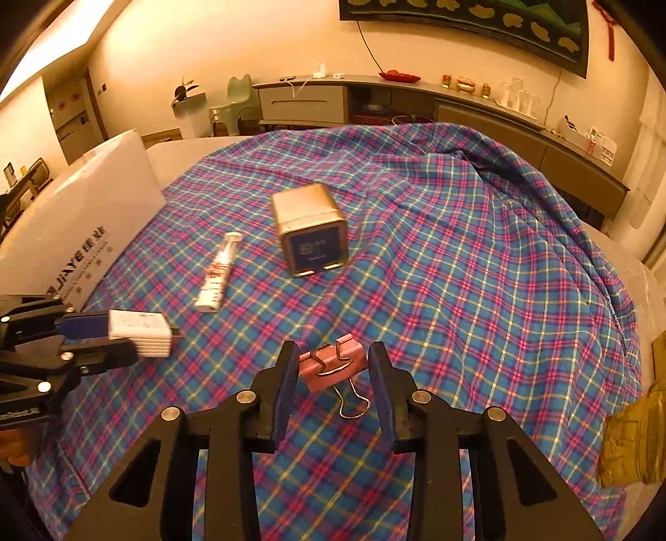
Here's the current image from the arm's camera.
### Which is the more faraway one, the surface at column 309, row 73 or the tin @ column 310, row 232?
The more distant is the surface at column 309, row 73.

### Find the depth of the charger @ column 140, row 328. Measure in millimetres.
The depth is 125 millimetres.

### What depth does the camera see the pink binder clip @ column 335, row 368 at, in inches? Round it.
5 inches.

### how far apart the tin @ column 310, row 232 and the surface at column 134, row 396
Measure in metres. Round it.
Looks like 0.18 metres.

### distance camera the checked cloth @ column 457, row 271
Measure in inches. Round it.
Around 7 inches.

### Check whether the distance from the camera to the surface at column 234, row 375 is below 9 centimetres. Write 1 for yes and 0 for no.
0

